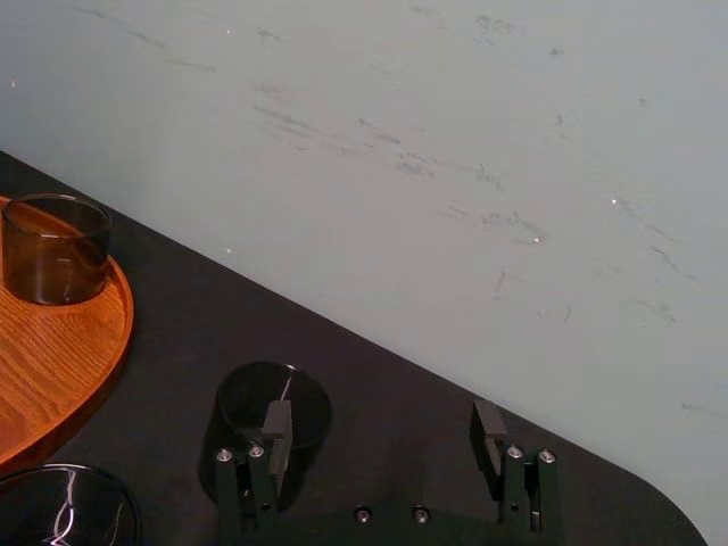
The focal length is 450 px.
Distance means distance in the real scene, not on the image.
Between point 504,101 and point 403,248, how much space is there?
0.15 meters

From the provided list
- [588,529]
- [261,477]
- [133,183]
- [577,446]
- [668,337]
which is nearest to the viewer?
[261,477]

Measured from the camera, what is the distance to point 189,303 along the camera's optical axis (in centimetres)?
39.6

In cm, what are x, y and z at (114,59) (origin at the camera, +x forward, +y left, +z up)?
(44.0, 25.0, 21.9)

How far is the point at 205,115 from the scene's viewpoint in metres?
0.43

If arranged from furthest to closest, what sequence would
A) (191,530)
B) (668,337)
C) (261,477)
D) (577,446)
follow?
(577,446) → (668,337) → (191,530) → (261,477)

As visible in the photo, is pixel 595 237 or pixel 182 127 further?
pixel 182 127

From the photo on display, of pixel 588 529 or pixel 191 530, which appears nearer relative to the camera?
pixel 191 530

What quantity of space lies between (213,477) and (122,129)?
38.4 cm

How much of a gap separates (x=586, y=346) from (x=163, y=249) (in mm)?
420

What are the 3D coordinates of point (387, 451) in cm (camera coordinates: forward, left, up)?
(32.8, -1.5, -12.6)

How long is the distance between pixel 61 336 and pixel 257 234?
200 millimetres

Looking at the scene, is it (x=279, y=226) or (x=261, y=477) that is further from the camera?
(x=279, y=226)

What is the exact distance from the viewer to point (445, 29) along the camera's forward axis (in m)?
0.35

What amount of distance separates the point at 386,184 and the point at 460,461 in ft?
0.79

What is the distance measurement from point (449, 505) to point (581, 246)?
9.12 inches

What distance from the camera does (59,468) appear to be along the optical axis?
0.597ft

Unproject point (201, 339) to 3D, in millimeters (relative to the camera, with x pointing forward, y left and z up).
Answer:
(360, 132, -48)

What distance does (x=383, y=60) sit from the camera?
1.208 feet

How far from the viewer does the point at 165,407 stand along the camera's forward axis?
0.954ft

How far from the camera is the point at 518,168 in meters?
0.37

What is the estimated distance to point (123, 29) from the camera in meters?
0.43

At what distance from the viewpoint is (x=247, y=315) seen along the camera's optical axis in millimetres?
411
